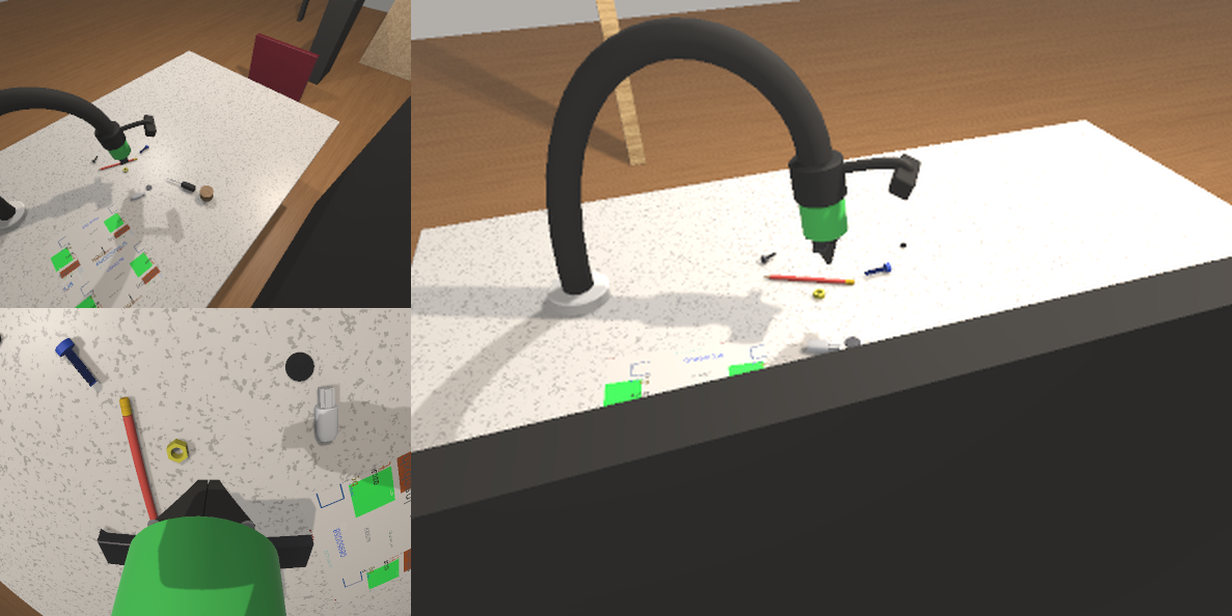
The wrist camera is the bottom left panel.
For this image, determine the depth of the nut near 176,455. ~24.4 centimetres
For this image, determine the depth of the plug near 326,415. ~20.6 centimetres
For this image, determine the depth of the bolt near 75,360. ~20.0 centimetres
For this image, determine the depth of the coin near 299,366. ~20.1 centimetres
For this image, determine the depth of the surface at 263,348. ~19.9 centimetres
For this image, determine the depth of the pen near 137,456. ~24.2 centimetres
